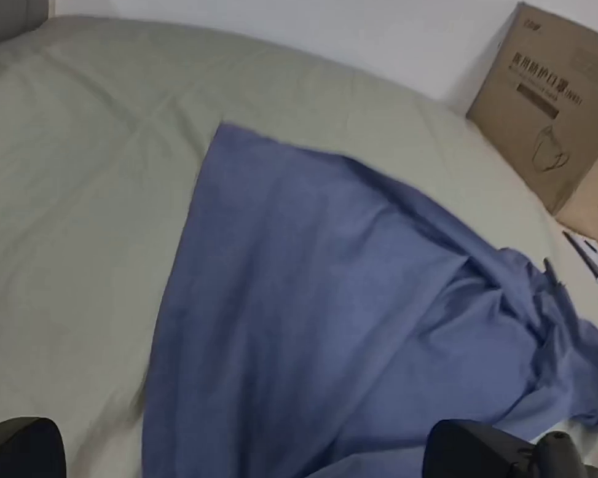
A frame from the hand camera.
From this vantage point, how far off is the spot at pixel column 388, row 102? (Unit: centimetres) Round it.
Roughly 84 centimetres

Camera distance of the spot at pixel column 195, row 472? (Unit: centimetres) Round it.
Roughly 17 centimetres

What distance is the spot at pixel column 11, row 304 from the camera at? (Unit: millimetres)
Roughly 193 millimetres

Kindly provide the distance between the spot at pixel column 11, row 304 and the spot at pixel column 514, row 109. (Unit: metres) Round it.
Roughly 1.27 metres

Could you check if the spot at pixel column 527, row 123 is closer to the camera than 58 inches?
Yep

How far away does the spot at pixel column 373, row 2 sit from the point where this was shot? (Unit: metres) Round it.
Roughly 0.93 metres

